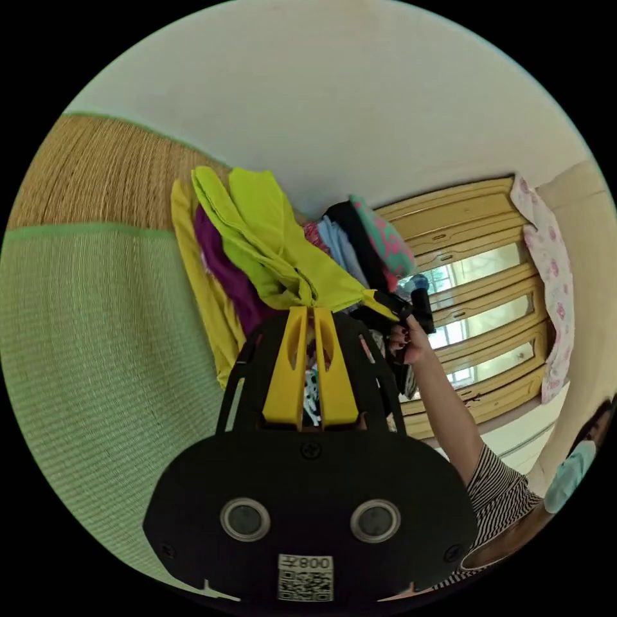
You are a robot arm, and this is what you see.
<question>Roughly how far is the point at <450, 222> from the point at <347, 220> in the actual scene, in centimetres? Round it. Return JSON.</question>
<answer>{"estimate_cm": 75}</answer>
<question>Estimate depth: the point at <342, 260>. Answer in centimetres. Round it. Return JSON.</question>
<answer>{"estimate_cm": 46}</answer>
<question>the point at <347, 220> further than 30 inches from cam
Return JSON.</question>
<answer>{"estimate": false}</answer>
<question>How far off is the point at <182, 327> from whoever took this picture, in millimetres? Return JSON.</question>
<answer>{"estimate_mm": 176}</answer>
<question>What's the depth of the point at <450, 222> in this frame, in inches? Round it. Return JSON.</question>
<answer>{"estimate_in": 28}</answer>
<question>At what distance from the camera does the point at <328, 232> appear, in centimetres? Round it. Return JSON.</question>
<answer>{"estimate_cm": 44}</answer>
